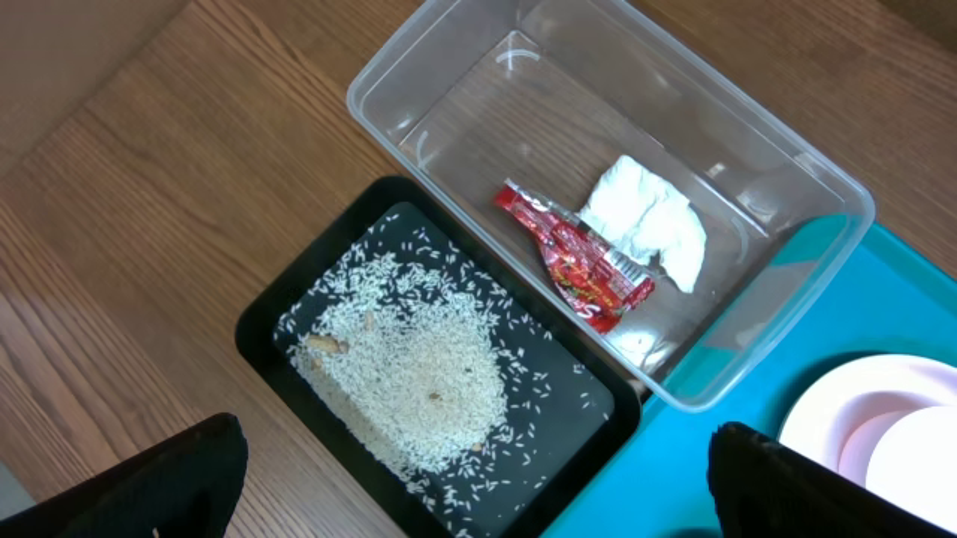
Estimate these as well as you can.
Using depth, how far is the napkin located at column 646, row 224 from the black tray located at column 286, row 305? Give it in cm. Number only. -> 30.0
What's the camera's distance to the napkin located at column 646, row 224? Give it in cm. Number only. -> 36.8
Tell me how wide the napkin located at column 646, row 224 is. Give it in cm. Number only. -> 6.5
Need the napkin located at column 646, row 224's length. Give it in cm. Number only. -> 10.0
